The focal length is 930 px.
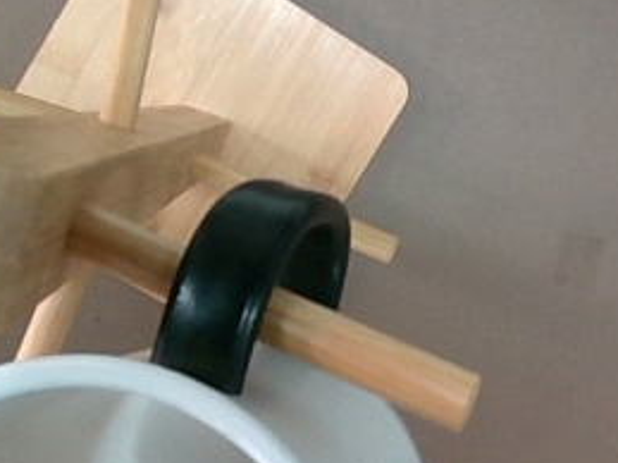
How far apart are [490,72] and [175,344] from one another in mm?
355

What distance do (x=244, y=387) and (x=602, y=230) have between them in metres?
0.37

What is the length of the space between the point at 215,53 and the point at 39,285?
1.047 ft

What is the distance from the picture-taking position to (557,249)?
18.83 inches

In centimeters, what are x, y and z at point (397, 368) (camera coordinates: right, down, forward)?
(1.5, 2.2, 14.9)

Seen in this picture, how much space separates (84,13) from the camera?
1.505 feet

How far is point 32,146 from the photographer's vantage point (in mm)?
165

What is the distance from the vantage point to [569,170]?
1.552ft

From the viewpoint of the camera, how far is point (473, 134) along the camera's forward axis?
18.53 inches

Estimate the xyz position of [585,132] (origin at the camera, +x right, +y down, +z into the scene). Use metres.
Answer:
(0.145, -0.052, 0.470)

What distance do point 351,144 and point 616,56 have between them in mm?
145

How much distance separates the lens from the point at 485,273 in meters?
0.48

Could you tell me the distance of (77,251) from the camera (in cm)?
17.0

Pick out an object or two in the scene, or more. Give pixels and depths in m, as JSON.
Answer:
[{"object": "black handle", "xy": [251, 282], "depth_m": 0.144}, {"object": "peg", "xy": [306, 332], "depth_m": 0.152}]

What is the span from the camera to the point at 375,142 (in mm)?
466
